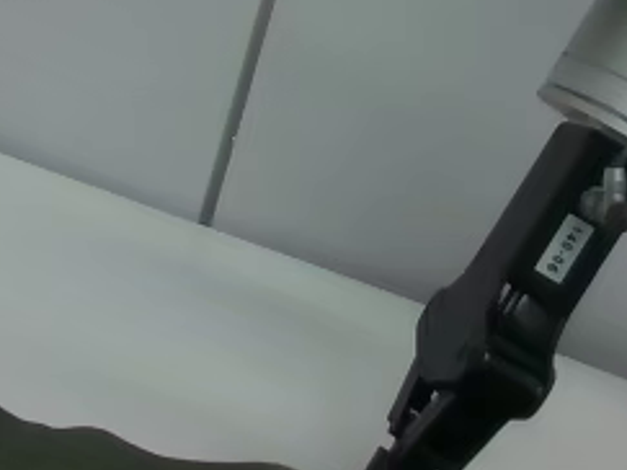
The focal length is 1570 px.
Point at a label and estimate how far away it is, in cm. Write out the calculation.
Location: (574, 236)
Endpoints: (548, 274), (582, 220)
Size in pixels = √((582 - 548)² + (274 - 220)²) = 64 px
Real size ≈ 2.0 cm
Distance = focal length × real size / size in pixels = 1570 × 2.0 / 64 = 49.1 cm
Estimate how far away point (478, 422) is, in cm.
50.2
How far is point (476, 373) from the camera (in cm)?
48.8
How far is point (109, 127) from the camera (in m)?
0.84
